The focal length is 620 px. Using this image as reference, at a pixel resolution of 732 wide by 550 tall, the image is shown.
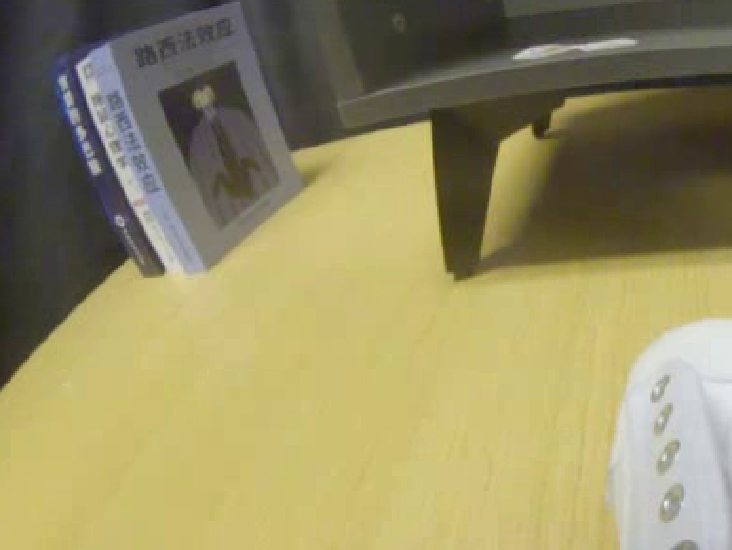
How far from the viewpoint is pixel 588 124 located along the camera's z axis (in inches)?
20.80

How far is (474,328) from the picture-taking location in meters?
0.292

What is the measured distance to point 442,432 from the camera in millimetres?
236

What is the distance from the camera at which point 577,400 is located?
8.59 inches

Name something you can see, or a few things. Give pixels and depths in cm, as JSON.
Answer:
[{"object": "floor", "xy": [289, 488], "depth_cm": 24.8}]

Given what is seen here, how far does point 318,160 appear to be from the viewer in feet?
2.496

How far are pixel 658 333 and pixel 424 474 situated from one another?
0.115 m

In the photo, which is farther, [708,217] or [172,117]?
[172,117]

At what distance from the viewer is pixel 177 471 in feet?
0.984

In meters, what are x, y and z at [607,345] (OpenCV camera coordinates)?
(0.099, 0.033, 0.240)

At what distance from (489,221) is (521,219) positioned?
0.023 metres

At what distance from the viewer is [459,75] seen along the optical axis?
0.893ft

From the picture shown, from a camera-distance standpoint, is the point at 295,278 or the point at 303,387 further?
the point at 295,278

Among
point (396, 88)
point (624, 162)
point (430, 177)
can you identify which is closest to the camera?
point (396, 88)

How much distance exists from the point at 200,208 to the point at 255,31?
41.4 centimetres

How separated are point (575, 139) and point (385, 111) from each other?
26.6 cm

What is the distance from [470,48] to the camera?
363 millimetres

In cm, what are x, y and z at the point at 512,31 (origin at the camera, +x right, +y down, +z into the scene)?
(8.2, -19.6, 40.3)
